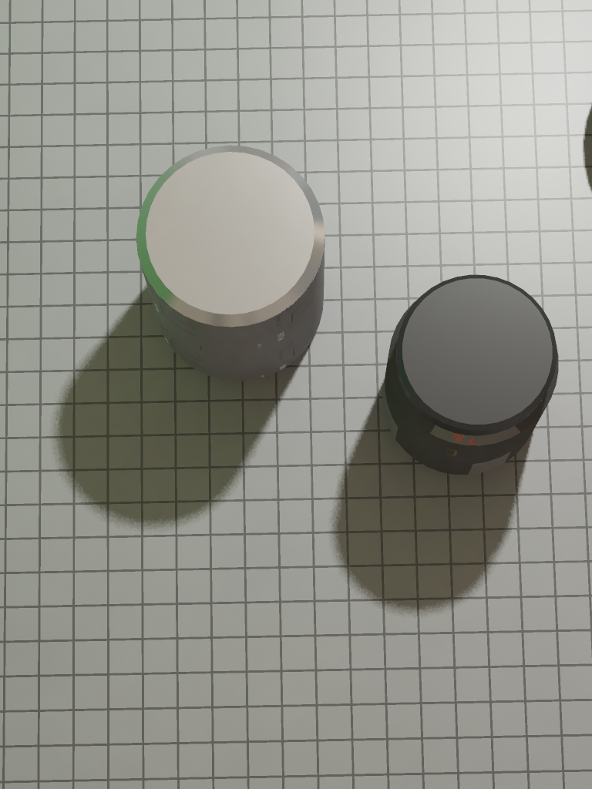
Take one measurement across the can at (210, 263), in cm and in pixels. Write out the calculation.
True size ≈ 7.2 cm
Endpoints: (140, 263), (324, 263)
Size in pixels = 324 − 140 = 184 px
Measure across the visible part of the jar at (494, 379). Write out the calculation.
True size ≈ 6.7 cm
Endpoints: (388, 360), (553, 390)
Size in pixels = √((553 − 388)² + (390 − 360)²) = 168 px
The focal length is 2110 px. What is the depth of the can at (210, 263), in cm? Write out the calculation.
Depth = focal length × true size ÷ size in pixels = 2110 × 7.2 ÷ 184 = 82.6 cm
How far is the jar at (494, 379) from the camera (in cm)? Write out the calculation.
Depth = focal length × true size ÷ size in pixels = 2110 × 6.7 ÷ 168 = 84.1 cm
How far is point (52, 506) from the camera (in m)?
0.916
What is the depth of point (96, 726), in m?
0.897
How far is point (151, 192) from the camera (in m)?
0.832
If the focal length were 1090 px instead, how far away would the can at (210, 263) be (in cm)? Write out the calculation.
Depth = focal length × true size ÷ size in pixels = 1090 × 7.2 ÷ 184 = 42.7 cm
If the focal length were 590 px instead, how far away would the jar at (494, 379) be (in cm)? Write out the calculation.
Depth = focal length × true size ÷ size in pixels = 590 × 6.7 ÷ 168 = 23.5 cm
